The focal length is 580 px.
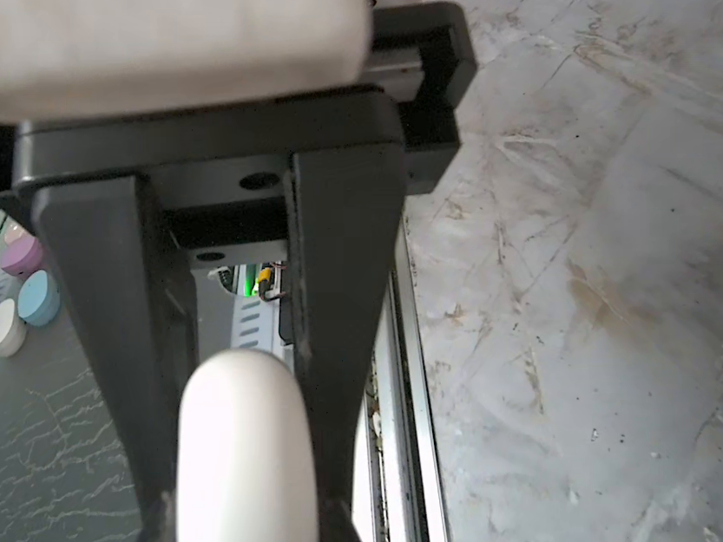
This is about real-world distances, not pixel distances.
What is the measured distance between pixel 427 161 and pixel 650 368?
0.836 ft

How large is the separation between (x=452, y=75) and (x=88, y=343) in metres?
0.083

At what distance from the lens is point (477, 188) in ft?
1.454

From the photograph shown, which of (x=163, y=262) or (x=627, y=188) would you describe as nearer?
(x=163, y=262)

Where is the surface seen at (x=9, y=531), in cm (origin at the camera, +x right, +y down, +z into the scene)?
(-27.9, 19.3, 44.3)

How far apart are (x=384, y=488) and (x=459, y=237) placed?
0.164 metres

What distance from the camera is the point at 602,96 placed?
44.2 centimetres

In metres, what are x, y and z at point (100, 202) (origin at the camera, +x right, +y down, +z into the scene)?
(-0.046, -0.011, 0.095)

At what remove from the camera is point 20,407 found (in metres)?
0.514

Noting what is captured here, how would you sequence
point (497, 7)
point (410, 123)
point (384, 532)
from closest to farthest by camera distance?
point (410, 123)
point (384, 532)
point (497, 7)

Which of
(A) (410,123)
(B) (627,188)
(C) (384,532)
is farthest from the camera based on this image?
(B) (627,188)

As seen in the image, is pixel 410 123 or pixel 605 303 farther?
pixel 605 303

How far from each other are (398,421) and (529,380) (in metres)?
0.078

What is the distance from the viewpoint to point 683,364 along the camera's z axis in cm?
33.5

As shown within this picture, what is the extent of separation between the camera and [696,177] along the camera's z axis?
0.384 meters

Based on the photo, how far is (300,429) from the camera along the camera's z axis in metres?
0.090

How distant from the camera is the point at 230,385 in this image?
0.090 meters

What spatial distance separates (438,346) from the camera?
39.1cm

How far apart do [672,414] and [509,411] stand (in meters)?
0.074

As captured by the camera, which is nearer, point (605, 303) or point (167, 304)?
point (167, 304)

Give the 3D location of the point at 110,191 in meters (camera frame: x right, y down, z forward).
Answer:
(-0.044, -0.013, 0.095)

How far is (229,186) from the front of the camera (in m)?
0.110

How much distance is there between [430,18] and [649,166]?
33.0 cm
